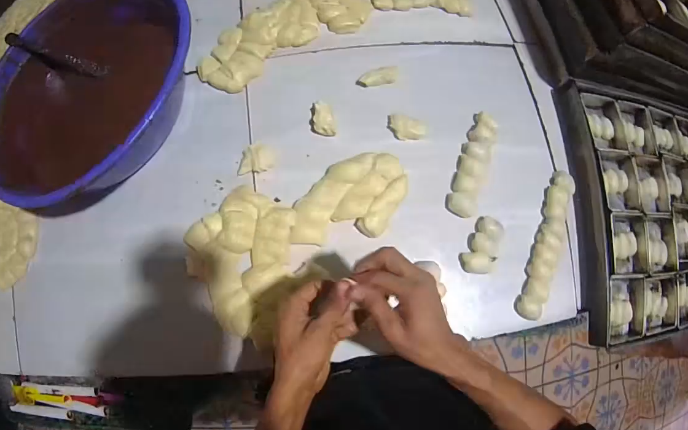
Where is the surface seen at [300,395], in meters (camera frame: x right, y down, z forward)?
(-0.039, 0.170, 0.327)

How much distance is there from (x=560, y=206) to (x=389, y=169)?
0.293m

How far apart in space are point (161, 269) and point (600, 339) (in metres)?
0.704

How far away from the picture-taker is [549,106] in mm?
597

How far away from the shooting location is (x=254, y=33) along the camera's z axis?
0.582 meters

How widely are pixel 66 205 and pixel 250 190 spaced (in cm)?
35.9

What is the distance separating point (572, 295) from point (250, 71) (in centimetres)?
63.6

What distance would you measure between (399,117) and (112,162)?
40.8 cm

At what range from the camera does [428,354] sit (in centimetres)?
32.0

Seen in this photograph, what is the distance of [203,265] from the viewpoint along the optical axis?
0.503 meters

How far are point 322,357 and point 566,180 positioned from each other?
492mm

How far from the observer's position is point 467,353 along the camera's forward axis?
0.329 meters

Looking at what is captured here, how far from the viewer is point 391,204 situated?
1.748 ft

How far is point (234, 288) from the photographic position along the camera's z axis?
0.500m

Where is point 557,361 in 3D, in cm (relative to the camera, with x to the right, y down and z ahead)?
(94.8, 59.2, 135.9)

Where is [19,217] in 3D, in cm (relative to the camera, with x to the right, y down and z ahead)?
(-59.2, -1.6, 50.7)

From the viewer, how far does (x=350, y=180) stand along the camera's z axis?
53.8 cm

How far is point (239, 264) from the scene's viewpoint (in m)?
0.511
